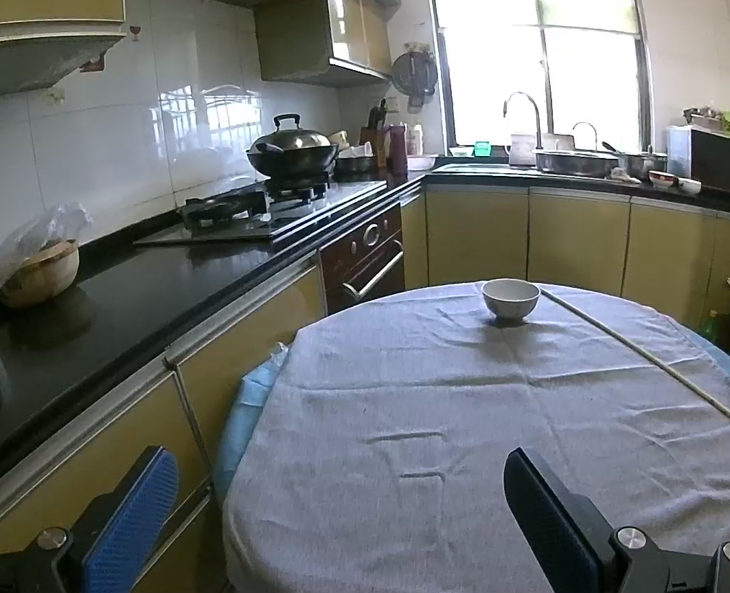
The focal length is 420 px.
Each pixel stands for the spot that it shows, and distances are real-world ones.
| the spot at pixel <446, 591> distance from the spot at pixel <528, 244> | 1.51 meters |
| the spot at pixel <459, 245> distance from the spot at pixel <245, 77> | 1.09 meters |
| distance camera to the spot at pixel <245, 77> | 1.43 meters |
| nearest pick (the spot at pixel <402, 159>, the spot at pixel <231, 332>) | the spot at pixel <231, 332> |
| the spot at pixel <204, 65> distance to camera | 1.21 meters |
| further back: the spot at pixel <446, 591> or the spot at pixel <528, 244> | the spot at pixel <528, 244> |
| straight-line distance the spot at pixel <204, 65> to the spot at pixel <402, 159> | 0.87 meters |
| distance from camera to the spot at pixel <459, 245> | 1.72 meters |
